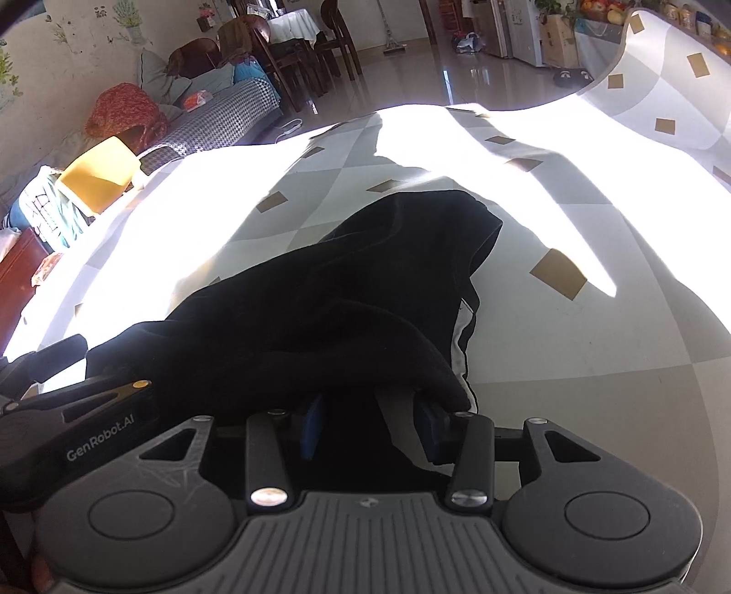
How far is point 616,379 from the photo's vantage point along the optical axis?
16.6 cm

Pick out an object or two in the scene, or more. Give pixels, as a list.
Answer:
- black garment [365,283]

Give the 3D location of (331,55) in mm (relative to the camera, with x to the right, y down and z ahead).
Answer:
(-290, -2115, 2123)

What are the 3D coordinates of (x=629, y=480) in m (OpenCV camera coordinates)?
(0.057, 0.035, 0.051)

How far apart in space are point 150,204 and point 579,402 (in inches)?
31.04

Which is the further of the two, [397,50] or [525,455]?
[397,50]

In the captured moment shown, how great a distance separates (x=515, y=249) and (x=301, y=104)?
2.281m

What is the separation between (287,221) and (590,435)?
0.374 meters

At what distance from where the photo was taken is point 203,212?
0.538 meters

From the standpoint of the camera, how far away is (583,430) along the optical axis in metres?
0.156

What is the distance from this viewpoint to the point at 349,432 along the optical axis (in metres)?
0.133

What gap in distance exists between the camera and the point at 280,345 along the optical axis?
13.0 centimetres

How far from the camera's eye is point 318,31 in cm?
177.4

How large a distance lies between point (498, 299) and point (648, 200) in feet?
0.744

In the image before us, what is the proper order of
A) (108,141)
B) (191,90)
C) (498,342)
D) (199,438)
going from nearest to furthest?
1. (199,438)
2. (498,342)
3. (108,141)
4. (191,90)

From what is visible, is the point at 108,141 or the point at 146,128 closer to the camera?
the point at 108,141

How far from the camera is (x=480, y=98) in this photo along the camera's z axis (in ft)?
4.588

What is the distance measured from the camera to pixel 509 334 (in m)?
0.212
